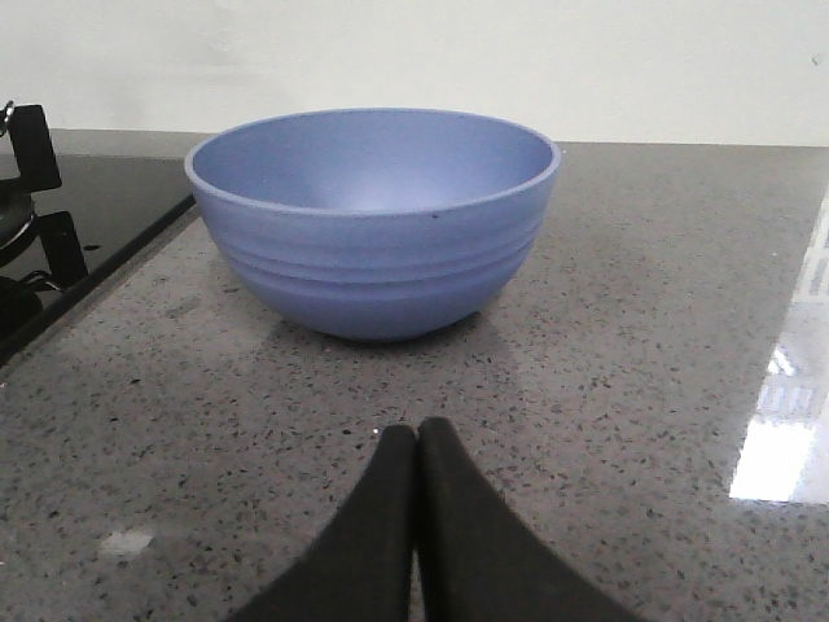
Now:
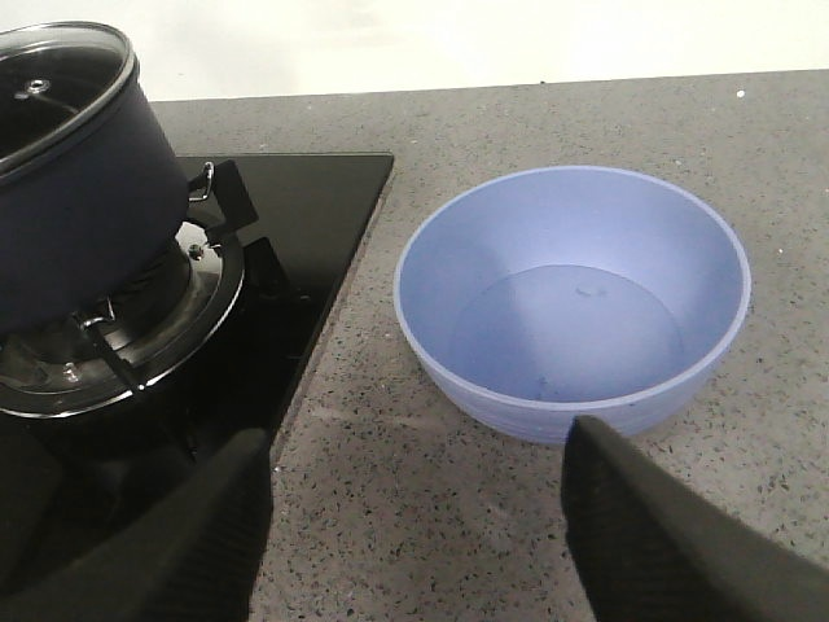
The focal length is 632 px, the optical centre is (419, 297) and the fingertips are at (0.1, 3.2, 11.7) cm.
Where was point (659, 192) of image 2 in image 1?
[479, 125]
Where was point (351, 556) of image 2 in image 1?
[75, 460]
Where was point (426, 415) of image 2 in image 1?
[217, 339]
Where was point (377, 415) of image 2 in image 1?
[155, 339]
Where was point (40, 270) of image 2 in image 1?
out of view
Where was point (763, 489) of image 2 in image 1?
[585, 387]
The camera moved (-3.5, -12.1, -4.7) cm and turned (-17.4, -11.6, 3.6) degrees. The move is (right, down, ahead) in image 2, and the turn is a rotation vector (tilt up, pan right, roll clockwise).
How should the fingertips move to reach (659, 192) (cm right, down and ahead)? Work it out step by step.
In image 1: (479, 125)
Lens distortion: small
Corrected for the turn = (479, 125) rotated by (17.4, 11.6, -3.6) degrees = (613, -131)
Shift in y = -131 − 192 = -323 px
Pixels from centre = -131 − 297 = -428 px
Depth = (focal length × move down − pixels from centre × move ahead) / shift = (632 × (-12.1) − (-428) × (-4.7)) / (-323) = (-7647.2 − 2011.6) / (-323) = -9658.8 / (-323) = 29.9 cm
Right of the camera = (x − centre x) × depth / focal length = (659 − 419) × 29.9 / 632 = 11.4 cm
Down from the camera = (y − centre y) × depth / focal length = (192 − 297) × 29.9 / 632 = -5.0 cm
From the fingertips = (right, down, depth) − fingertips = (11.4, -5.0, 29.9) − (0.1, 3.2, 11.7) = (11.3, -8.2, 18.2) cm
Between the fingers? no
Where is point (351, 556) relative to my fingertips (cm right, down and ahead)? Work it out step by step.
In image 1: (75, 460)
Lens distortion: small
Corrected for the turn = (75, 460) rotated by (17.4, 11.6, -3.6) degrees = (239, 274)
Shift in y = 274 − 556 = -282 px
Pixels from centre = 274 − 297 = -23 px
Depth = (focal length × move down − pixels from centre × move ahead) / shift = (632 × (-12.1) − (-23) × (-4.7)) / (-282) = (-7647.2 − 108.1) / (-282) = -7755.3 / (-282) = 27.5 cm
Right of the camera = (x − centre x) × depth / focal length = (351 − 419) × 27.5 / 632 = -3.0 cm
Down from the camera = (y − centre y) × depth / focal length = (556 − 297) × 27.5 / 632 = 11.3 cm
From the fingertips = (right, down, depth) − fingertips = (-3.0, 11.3, 27.5) − (0.1, 3.2, 11.7) = (-3.1, 8.1, 15.8) cm
Between the fingers? no
